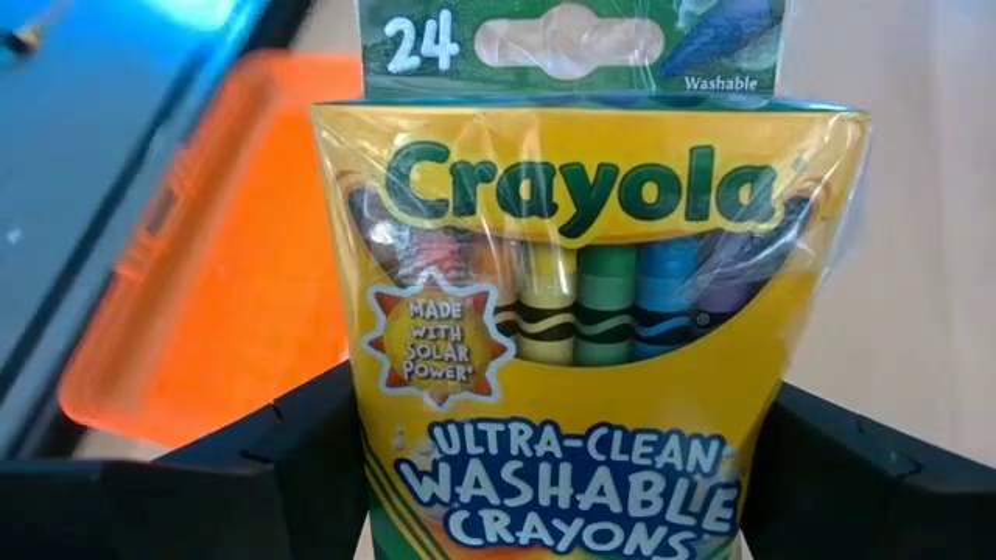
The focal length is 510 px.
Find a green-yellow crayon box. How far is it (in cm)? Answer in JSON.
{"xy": [585, 238], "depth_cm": 6.6}
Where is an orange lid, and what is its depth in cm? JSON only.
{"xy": [215, 332], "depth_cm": 26.4}
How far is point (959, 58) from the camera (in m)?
0.258
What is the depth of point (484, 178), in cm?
6.4
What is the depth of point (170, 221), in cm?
28.2
